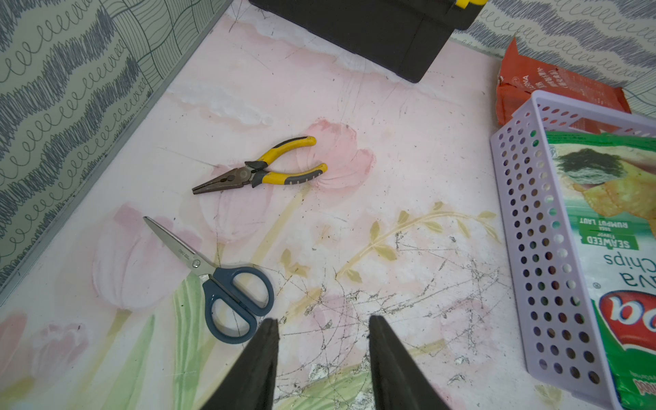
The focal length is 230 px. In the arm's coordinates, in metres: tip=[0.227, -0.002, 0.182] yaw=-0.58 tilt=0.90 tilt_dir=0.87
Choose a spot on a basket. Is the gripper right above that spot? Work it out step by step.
Basket: at (550, 282)
Where the gripper would land: (301, 318)
Gap right in the picture ~ 0.262 m
Gap up in the picture ~ 0.031 m
Picture right, in the arm's axes = (cos(yaw), sin(yaw)) = (cos(-0.58), sin(-0.58)) = (0.836, -0.548)
Picture up, in the arm's axes = (-sin(yaw), cos(yaw)) = (0.548, 0.836)
Move = gap right * picture right + gap up * picture up = 0.262 * (0.836, -0.548) + 0.031 * (0.548, 0.836) = (0.236, -0.118) m
Target = tip + move = (0.227, -0.002) + (0.236, -0.118) = (0.463, -0.120) m
Length of the move = sqrt(0.236**2 + (-0.118)**2) = 0.264 m
Lined up (within 0.02 m)? 0.264 >= 0.02, so no
